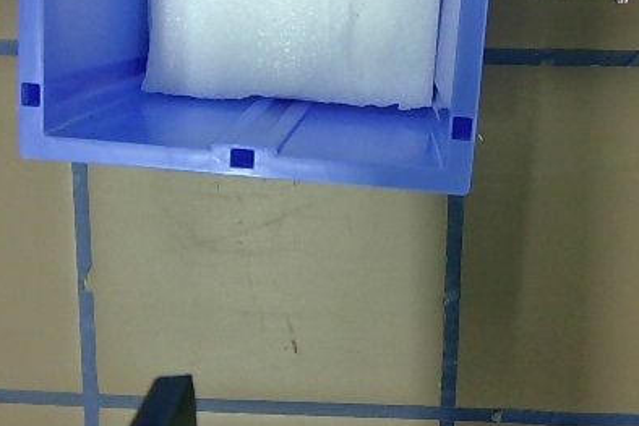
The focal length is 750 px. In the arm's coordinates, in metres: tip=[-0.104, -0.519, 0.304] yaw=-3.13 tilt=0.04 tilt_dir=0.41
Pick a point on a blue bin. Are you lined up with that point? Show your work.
Blue bin: at (85, 112)
Where the gripper would land: (402, 150)
Error right in the picture ≈ -0.154 m
Error up in the picture ≈ 0.039 m
Picture right, in the arm's axes = (cos(yaw), sin(yaw)) = (cos(-3.13), sin(-3.13)) = (-1.000, -0.012)
Picture up, in the arm's axes = (-sin(yaw), cos(yaw)) = (0.012, -1.000)
Move = error right × picture right + error up × picture up = -0.154 × (-1.000, -0.012) + 0.039 × (0.012, -1.000) = (0.154, -0.037) m
Goal = tip + move = (-0.104, -0.519) + (0.154, -0.037) = (0.050, -0.556) m
Distance to move = √(0.154² + (-0.037)²) = 0.158 m
Lined up (within 0.02 m)? 0.158 ≥ 0.02, so no
